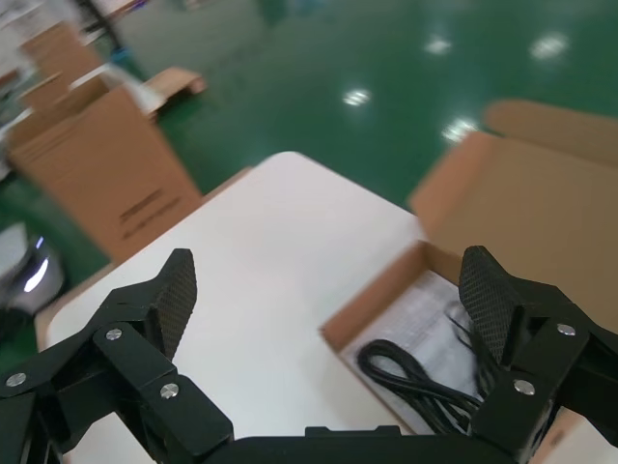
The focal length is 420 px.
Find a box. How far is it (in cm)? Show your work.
Pixel: (90, 149)
Edges: (53, 198), (148, 121)
Apparent size = √((148 − 53)² + (198 − 121)²) = 122 px
Real size ≈ 39.3 cm
Distance = focal length × real size / apparent size = 420 × 39.3 / 122 = 135.3 cm
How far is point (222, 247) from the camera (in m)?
0.76
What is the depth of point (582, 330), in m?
0.10
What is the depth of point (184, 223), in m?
0.85
